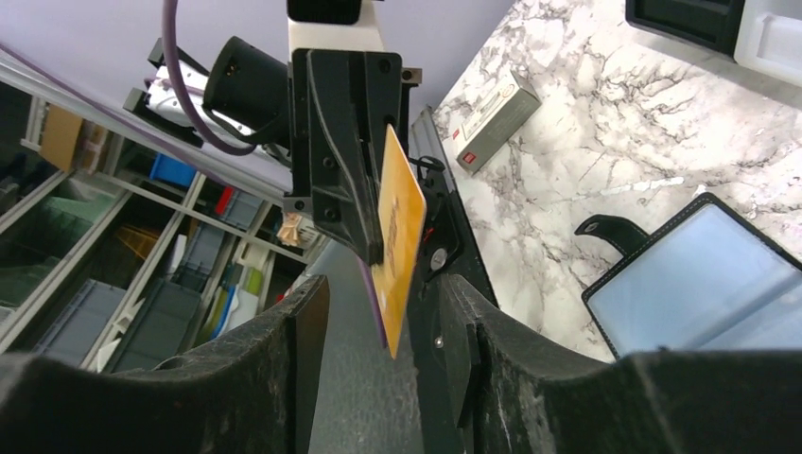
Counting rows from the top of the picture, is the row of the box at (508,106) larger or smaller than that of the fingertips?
The row number is smaller for the box at (508,106).

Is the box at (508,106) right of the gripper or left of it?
Right, judging by the image.

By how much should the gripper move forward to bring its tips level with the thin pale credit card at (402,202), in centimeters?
Roughly 2.1 cm ahead of the tips.

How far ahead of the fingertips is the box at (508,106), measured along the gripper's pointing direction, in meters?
Close to 0.307 m.

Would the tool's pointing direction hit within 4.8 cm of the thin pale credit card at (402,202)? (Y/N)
Y.

